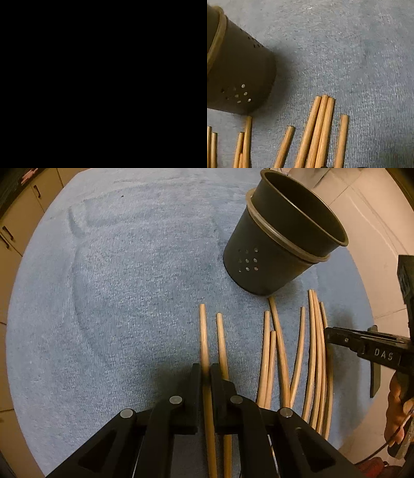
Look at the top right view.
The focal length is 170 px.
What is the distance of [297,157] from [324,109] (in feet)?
0.147

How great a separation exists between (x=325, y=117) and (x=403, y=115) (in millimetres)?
62

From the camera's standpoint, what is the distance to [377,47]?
13.8cm

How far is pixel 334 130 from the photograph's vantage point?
0.427 feet

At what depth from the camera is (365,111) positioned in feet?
0.411

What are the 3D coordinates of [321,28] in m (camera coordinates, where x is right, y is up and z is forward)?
(0.009, 0.055, 0.166)

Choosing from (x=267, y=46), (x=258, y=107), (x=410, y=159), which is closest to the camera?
(x=410, y=159)

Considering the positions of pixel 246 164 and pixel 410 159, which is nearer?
pixel 410 159

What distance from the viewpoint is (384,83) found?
127 millimetres

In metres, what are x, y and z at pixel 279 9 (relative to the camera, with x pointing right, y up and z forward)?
(-0.042, 0.096, 0.202)

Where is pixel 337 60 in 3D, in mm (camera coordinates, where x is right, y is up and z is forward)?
(23, 21, 148)

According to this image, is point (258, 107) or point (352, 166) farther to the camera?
point (258, 107)

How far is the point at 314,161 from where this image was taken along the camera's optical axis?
12.5 centimetres

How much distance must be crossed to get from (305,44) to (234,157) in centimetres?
13.9

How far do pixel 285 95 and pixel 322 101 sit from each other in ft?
0.118

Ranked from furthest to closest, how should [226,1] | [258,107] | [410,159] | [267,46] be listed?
[226,1]
[267,46]
[258,107]
[410,159]

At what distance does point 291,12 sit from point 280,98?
0.337 ft

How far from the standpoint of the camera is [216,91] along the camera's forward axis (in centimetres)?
11.1

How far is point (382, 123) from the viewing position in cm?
11.7

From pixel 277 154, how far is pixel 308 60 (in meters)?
0.088

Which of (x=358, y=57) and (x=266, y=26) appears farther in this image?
(x=266, y=26)

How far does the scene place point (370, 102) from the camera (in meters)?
0.126

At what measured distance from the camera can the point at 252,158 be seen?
0.497 feet
